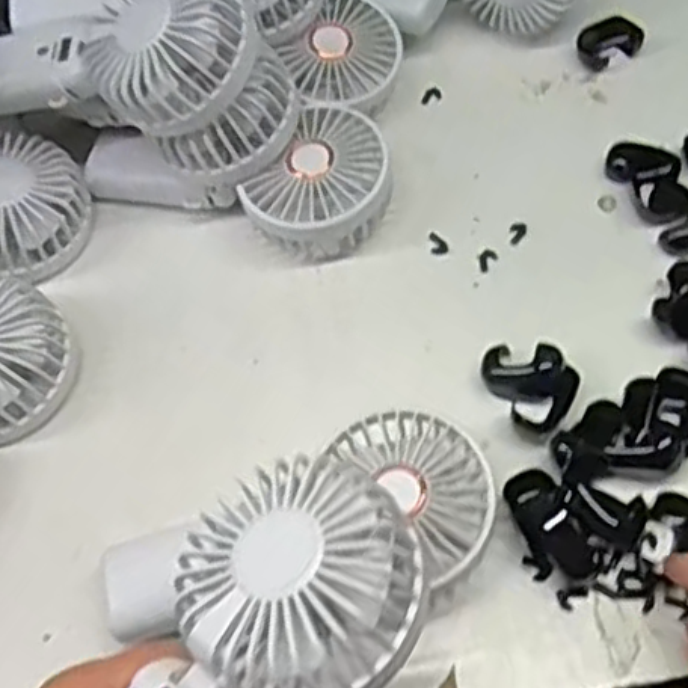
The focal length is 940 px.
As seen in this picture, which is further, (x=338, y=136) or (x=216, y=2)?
(x=338, y=136)

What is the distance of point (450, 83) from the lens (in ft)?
1.990

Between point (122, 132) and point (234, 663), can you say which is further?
point (122, 132)

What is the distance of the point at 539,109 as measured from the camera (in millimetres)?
591

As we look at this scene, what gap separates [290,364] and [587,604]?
0.645ft

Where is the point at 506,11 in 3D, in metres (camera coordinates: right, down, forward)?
(0.106, -0.217, 0.598)

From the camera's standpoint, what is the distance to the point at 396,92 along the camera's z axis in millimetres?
598

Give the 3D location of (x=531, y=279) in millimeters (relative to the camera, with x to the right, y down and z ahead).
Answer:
(106, -36, 527)

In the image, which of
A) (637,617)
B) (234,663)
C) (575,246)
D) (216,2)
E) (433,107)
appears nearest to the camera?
(234,663)

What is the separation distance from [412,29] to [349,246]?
15.5 cm

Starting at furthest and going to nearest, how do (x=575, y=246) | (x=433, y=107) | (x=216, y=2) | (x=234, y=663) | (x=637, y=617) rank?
(x=433, y=107) > (x=575, y=246) > (x=216, y=2) > (x=637, y=617) > (x=234, y=663)

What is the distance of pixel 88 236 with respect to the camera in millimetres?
572

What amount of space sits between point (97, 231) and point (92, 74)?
10.5 cm

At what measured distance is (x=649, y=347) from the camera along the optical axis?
0.493m

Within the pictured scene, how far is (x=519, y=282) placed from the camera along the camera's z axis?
0.527 metres

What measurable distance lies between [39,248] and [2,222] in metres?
0.024

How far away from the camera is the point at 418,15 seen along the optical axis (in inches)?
22.98

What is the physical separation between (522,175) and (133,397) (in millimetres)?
262

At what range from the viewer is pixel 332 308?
0.534 metres

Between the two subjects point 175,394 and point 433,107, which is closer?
point 175,394

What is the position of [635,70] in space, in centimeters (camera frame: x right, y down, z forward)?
(19.0, -17.8, 59.4)

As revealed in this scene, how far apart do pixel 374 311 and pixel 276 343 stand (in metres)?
0.057

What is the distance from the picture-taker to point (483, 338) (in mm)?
508
